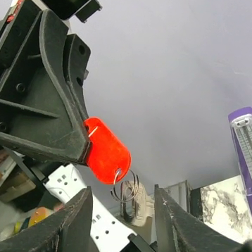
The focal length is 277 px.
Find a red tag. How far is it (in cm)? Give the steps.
Pixel: (106, 151)
Edges: (87, 165), (116, 137)
Span in the image = sqrt((116 - 87)^2 + (165 - 137)^2) = 40 px
True span ≈ 2.2 cm
Distance from the camera = focal length * true span / span in the image = 277 * 2.2 / 40 = 15.2 cm
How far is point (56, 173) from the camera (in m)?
0.498
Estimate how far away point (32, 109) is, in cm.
17.3
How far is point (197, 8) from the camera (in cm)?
47.1
